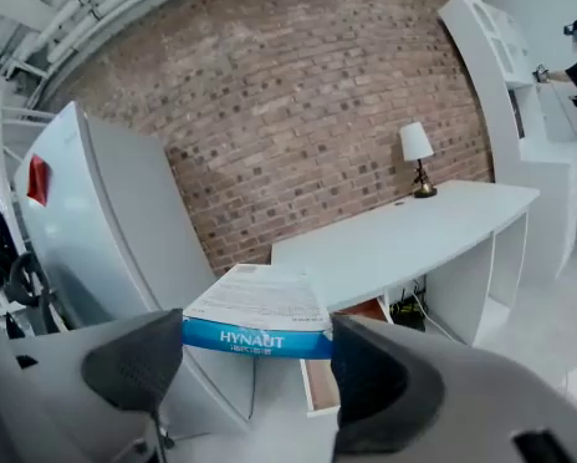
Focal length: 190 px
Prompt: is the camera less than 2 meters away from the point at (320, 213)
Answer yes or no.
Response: Yes.

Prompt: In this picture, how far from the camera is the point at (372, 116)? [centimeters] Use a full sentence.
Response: The z-distance from the camera to the point at (372, 116) is 93.6 centimeters.

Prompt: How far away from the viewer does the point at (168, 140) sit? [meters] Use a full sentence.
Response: In this image, the depth of the point at (168, 140) is roughly 0.843 meters.

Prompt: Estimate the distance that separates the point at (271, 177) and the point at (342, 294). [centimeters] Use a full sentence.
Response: A string stretched from the point at (271, 177) to the point at (342, 294) would measure 69.0 centimeters.

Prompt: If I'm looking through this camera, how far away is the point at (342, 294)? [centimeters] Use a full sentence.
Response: The depth of the point at (342, 294) is 52.0 centimeters.

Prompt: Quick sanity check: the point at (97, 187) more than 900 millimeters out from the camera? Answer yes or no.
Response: No.

